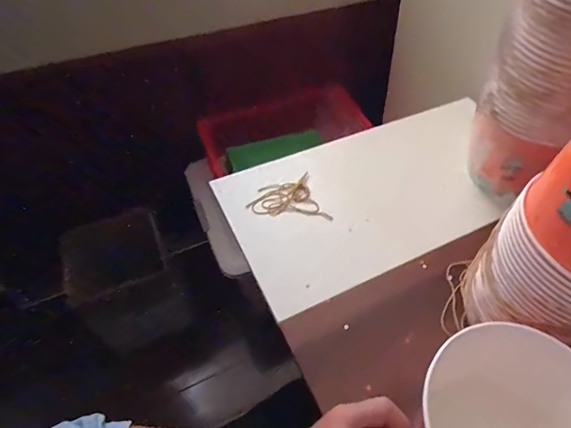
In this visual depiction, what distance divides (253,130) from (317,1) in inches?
16.96

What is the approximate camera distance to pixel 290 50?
1.025 metres

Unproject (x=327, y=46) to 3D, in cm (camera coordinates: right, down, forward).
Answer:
(11.8, -46.3, 108.7)

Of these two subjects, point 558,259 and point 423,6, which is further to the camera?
point 423,6

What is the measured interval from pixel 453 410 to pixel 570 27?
44.8cm

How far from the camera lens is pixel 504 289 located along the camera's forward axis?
403mm

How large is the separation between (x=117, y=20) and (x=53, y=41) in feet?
0.378

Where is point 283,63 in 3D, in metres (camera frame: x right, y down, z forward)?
(-0.004, -0.396, 1.041)

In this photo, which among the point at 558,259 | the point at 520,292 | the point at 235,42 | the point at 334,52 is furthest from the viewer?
the point at 334,52

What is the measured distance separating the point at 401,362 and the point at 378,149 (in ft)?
1.339

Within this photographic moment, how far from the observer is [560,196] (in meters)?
0.325

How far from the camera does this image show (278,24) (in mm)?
970

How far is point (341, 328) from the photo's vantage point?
494mm

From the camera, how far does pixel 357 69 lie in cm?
117.0

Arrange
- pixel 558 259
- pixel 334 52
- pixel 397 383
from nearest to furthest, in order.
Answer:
pixel 558 259
pixel 397 383
pixel 334 52

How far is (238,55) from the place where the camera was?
93.5cm

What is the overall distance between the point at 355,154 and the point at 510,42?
31.5 cm

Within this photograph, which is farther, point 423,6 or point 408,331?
point 423,6

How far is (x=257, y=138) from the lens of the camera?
44.76 inches

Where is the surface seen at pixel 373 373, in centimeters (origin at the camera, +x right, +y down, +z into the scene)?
(10.4, 18.9, 45.9)

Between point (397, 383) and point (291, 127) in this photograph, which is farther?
point (291, 127)

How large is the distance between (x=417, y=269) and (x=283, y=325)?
20.5cm

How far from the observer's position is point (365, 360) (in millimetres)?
468
